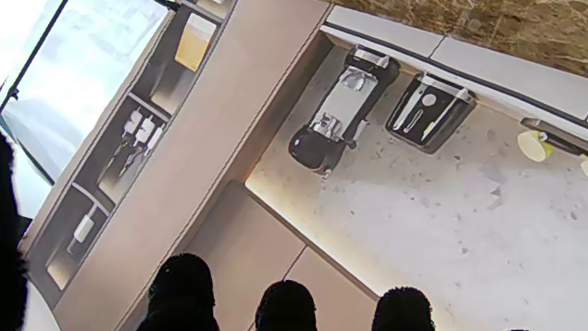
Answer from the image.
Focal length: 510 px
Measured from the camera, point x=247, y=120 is 968 mm away.
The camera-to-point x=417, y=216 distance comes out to 728 mm.
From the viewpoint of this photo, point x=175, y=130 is 1083 mm away.
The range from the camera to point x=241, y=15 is 1064 mm.
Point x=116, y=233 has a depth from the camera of 1087 mm.
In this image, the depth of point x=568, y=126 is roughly 656 mm.
